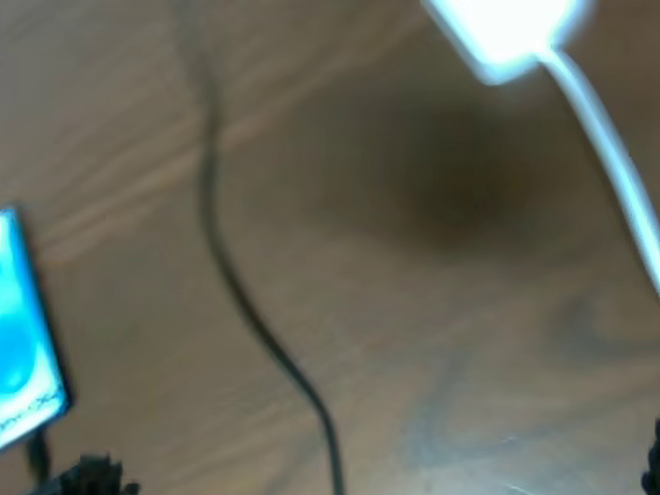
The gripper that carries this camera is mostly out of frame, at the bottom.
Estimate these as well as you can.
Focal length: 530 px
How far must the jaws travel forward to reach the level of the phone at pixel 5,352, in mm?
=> 231
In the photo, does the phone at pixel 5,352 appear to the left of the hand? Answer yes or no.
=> Yes
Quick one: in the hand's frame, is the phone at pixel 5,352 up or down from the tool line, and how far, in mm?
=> down: 112
